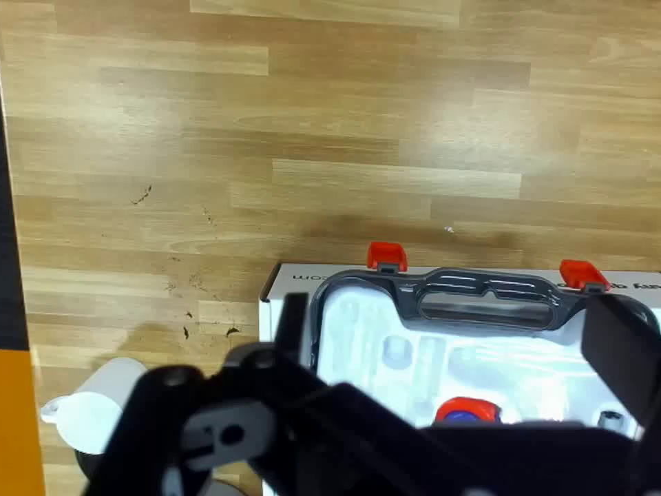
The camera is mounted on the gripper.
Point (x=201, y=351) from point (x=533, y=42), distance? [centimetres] approximately 48.7 cm
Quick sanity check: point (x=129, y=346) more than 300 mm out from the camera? yes
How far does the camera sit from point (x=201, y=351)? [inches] approximately 23.5 in
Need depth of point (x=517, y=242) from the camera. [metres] approximately 0.540 m
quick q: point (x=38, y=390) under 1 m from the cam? yes
